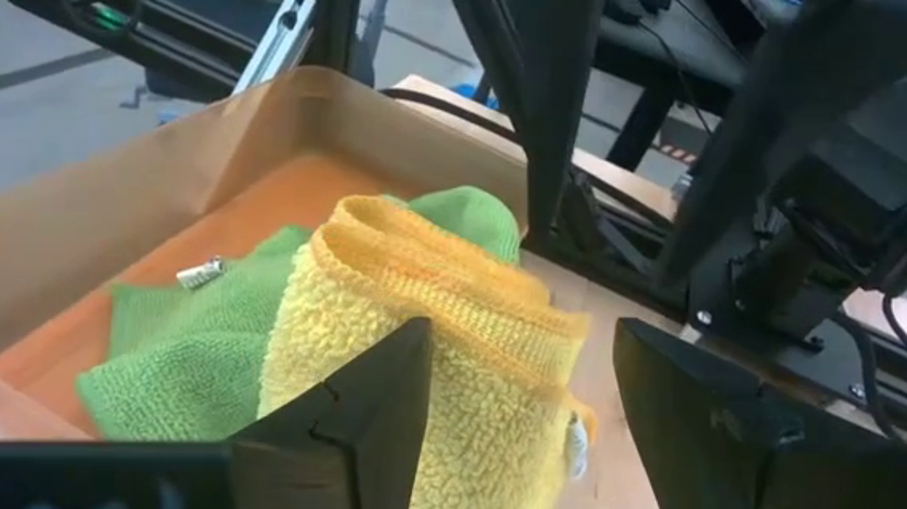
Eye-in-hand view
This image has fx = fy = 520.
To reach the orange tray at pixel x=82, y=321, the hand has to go left.
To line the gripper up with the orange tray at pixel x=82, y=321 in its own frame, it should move 7.8 in to the left and 2.5 in down.
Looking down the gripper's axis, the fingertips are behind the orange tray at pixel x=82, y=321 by 4.7 in.
